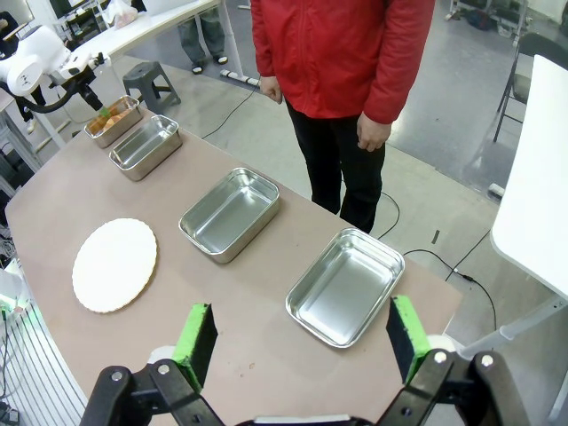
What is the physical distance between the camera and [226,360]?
48.6 cm

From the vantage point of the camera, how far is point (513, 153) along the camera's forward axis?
1775 millimetres

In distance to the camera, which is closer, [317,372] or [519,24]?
[317,372]

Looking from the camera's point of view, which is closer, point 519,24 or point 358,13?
point 358,13

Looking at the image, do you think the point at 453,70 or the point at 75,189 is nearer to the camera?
the point at 75,189

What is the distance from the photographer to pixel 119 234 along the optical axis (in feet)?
2.140

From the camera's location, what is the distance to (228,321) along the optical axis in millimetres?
525

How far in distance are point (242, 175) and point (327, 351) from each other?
0.379 metres

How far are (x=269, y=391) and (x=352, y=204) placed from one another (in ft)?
3.079

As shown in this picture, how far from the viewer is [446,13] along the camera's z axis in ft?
10.518

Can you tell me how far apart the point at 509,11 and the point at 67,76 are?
459.7cm

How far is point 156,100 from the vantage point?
230.6 cm

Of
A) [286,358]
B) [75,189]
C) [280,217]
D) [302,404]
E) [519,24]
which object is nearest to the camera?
[302,404]

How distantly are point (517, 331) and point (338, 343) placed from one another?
67.8 centimetres

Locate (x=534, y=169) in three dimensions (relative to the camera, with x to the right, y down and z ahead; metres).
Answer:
(0.627, -0.124, 0.623)

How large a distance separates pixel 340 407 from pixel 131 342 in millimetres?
384

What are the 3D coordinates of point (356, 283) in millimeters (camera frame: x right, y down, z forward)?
(124, 111, 539)

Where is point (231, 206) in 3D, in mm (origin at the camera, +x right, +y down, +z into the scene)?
(-112, -27, 664)

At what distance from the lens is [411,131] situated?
1984 millimetres

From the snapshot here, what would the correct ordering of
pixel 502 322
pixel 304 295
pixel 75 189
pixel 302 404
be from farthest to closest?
pixel 502 322 > pixel 75 189 > pixel 304 295 > pixel 302 404

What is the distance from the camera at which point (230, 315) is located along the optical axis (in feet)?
1.742

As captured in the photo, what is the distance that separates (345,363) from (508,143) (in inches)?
84.90

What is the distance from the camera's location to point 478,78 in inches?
90.31
